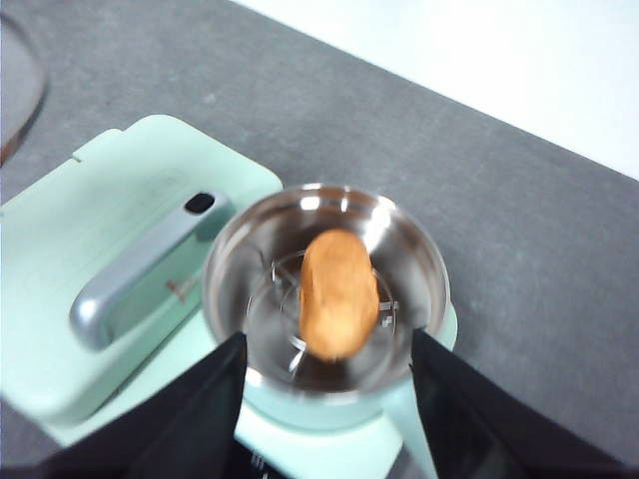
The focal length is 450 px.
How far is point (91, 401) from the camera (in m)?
0.296
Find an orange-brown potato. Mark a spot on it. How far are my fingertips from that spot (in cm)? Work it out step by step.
Where the fingertips would meet: pixel (331, 345), depth ≈ 12.3 cm
Orange-brown potato: pixel (337, 289), depth ≈ 28.2 cm
Ahead = object depth - fingertip depth = 28.2 - 12.3 = 15.9 cm
Right of the fingertips ≈ 0.6 cm
Down from the fingertips ≈ 0.3 cm
Total distance = √(ahead² + right² + down²) = √(15.9² + 0.6² + 0.3²) = 15.9 cm
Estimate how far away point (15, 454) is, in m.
0.335
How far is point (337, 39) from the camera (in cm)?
66.3
